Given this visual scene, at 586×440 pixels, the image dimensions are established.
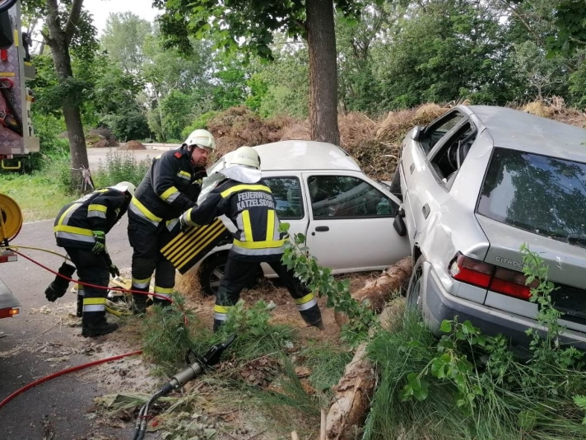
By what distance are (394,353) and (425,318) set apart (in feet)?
1.31

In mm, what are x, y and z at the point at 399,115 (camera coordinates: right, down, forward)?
(2106, -2058, 10095)

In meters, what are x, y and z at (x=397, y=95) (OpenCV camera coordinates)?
(4.51, -5.37, 21.97)

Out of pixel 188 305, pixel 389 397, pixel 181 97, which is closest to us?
pixel 389 397

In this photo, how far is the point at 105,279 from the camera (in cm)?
471

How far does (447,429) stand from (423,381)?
265mm

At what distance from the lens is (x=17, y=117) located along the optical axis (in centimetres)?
410

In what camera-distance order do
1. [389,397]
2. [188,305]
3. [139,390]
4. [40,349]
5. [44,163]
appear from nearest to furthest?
[389,397]
[139,390]
[40,349]
[188,305]
[44,163]

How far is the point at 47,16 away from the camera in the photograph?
12.4 meters

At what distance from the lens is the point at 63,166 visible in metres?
15.3

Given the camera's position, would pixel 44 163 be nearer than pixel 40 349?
No

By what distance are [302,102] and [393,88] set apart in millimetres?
4453

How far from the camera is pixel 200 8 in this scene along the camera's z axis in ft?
25.1

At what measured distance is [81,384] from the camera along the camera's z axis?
12.5ft

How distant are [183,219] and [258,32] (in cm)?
414

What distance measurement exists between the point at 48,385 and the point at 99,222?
145 centimetres

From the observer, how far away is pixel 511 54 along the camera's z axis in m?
19.3

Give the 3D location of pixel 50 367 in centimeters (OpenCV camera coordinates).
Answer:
(-196, 118, 409)

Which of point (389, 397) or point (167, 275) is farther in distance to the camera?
point (167, 275)

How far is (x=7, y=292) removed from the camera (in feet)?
12.0

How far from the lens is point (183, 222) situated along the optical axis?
15.4ft

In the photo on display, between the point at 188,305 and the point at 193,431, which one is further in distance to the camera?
the point at 188,305

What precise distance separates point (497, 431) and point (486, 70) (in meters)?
19.4
